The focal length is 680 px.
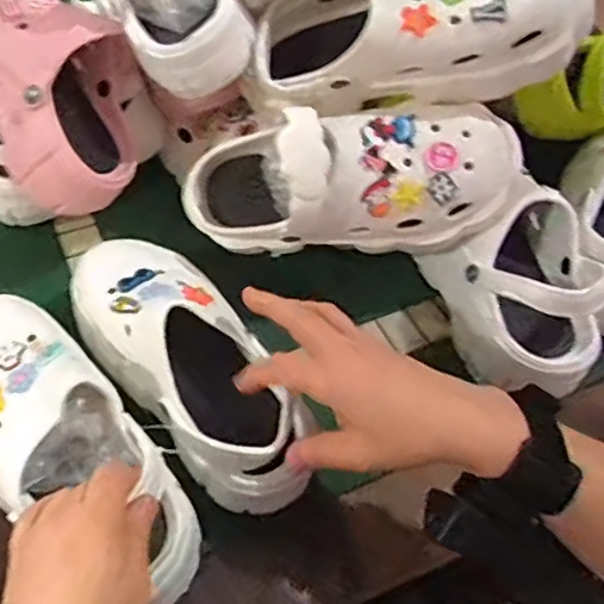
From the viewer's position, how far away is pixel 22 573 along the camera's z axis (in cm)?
36.3

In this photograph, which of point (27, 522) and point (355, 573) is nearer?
point (27, 522)

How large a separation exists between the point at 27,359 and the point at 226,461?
0.160 m

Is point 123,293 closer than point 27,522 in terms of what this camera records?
No

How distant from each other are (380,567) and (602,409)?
0.259 meters

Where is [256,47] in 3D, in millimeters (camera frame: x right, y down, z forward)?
(-38, -210, 538)

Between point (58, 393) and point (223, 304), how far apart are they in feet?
0.510

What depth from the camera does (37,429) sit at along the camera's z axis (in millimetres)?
444

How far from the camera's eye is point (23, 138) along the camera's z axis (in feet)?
1.751

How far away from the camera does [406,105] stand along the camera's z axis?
0.560 m

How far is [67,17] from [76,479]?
36.7cm

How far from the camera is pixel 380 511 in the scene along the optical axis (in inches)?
22.07

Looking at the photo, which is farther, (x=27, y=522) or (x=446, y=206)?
(x=446, y=206)

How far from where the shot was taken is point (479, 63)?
518 mm

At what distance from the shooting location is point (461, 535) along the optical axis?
1.479 feet

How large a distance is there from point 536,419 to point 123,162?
0.371 metres

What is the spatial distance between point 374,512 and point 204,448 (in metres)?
0.155

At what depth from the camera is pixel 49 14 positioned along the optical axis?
52.3cm

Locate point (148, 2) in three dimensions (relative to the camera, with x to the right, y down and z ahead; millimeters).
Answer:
(-124, -241, 510)

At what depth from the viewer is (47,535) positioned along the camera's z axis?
14.32 inches

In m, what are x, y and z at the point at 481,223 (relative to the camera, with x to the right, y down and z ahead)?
(0.143, -0.068, 0.585)
